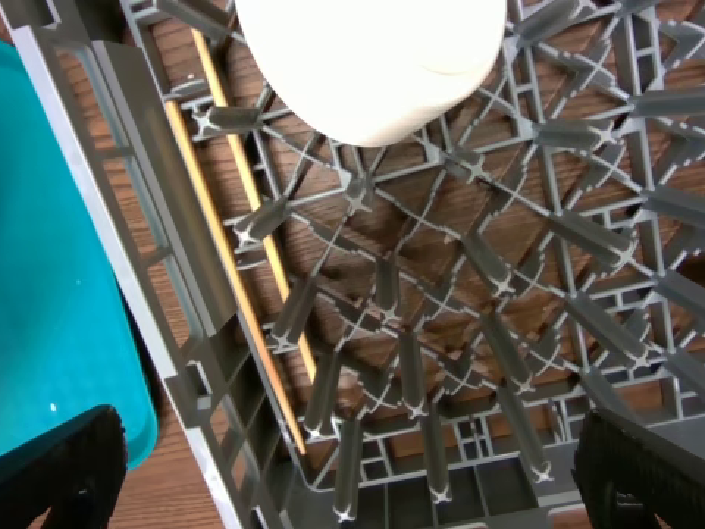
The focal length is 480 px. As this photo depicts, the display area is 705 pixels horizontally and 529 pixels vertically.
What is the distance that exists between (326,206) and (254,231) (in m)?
0.085

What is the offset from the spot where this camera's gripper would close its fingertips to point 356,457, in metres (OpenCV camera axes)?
(0.003, 0.084, 0.197)

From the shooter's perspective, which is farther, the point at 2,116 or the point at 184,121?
the point at 2,116

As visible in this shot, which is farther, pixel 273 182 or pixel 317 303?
pixel 317 303

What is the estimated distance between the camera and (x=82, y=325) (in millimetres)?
336

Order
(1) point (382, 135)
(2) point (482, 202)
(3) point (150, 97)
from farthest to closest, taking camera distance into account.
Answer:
(2) point (482, 202), (3) point (150, 97), (1) point (382, 135)

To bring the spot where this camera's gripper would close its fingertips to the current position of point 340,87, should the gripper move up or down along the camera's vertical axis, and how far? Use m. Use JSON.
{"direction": "up", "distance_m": 0.102}

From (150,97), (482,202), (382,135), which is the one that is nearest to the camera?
(382,135)

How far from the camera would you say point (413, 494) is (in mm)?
324

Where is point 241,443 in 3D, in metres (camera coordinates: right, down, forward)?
(-0.062, 0.101, 0.268)

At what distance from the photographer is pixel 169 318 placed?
0.329 metres

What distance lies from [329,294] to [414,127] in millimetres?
136

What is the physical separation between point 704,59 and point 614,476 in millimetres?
262

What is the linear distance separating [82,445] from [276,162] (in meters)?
0.225

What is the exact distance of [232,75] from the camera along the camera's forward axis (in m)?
0.280

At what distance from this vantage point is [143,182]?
239 mm

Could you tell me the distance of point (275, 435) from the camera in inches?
12.42

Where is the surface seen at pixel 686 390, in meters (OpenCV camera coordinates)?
(0.214, 0.080, 0.303)

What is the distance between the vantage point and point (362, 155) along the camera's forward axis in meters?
0.280

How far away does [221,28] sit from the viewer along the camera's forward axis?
24.7 cm

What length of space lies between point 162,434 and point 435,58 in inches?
12.78

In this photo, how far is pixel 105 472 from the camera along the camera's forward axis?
0.292 ft

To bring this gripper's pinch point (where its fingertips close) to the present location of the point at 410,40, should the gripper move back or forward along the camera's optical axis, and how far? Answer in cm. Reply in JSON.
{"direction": "forward", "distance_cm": 7.4}

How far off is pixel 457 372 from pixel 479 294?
0.051 meters

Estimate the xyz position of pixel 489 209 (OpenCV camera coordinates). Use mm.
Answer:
(82, -33, 284)

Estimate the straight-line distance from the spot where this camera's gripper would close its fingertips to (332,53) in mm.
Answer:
136

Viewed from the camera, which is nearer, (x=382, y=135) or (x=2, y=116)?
(x=382, y=135)
